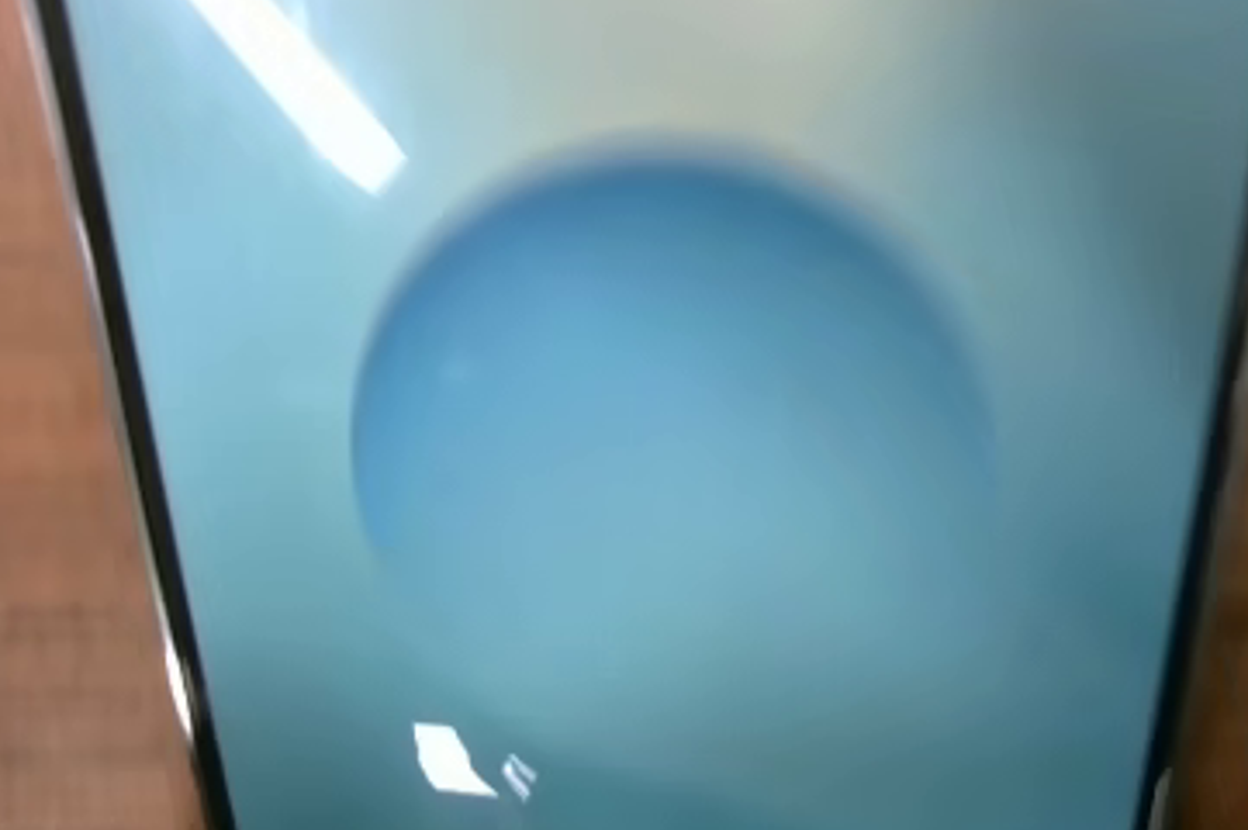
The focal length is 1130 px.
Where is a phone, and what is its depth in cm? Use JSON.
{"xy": [686, 268], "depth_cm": 7.1}
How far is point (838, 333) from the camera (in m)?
0.073
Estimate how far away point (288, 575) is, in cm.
8.1
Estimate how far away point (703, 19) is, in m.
0.067
